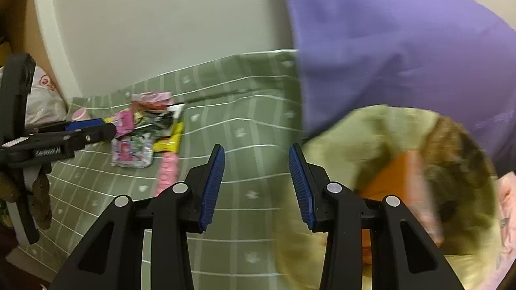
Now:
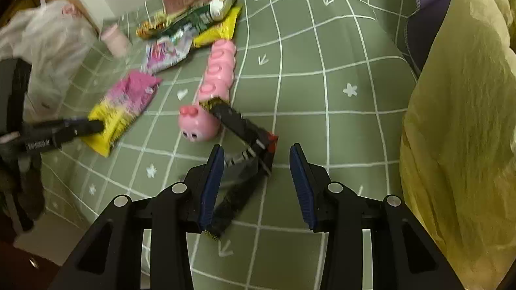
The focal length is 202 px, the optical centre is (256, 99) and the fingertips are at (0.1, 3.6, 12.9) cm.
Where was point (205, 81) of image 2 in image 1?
[159, 183]
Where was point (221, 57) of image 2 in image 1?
[168, 168]
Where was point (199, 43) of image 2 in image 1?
[153, 149]
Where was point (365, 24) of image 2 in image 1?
[265, 151]
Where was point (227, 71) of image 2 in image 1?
[173, 179]
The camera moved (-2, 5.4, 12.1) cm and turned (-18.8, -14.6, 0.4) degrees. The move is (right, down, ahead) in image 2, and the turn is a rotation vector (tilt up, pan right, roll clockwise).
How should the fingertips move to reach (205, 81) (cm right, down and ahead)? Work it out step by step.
In image 1: (159, 183)
Lens distortion: too large to triangulate
Depth ≈ 20.2 cm
Right of the camera = (x - centre x) × depth / focal length = (205 - 256) × 20.2 / 202 = -5.1 cm
Down from the camera = (y - centre y) × depth / focal length = (81 - 99) × 20.2 / 202 = -1.8 cm
Offset = (right, down, depth) - fingertips = (-5.1, -1.8, 20.2) - (0.1, 3.6, 12.9) = (-5.2, -5.4, 7.3) cm
If I closed now, would that point be between the fingertips? no
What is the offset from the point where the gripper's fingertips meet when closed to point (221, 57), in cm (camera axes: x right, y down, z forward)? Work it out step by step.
In image 1: (168, 168)
Lens distortion: too large to triangulate
Depth ≈ 21.8 cm
Right of the camera ≈ -3.9 cm
Down from the camera ≈ -4.7 cm
Offset = (right, down, depth) - fingertips = (-3.9, -4.7, 21.8) - (0.1, 3.6, 12.9) = (-4.0, -8.3, 8.9) cm
If I closed now, would that point be between the fingertips? no
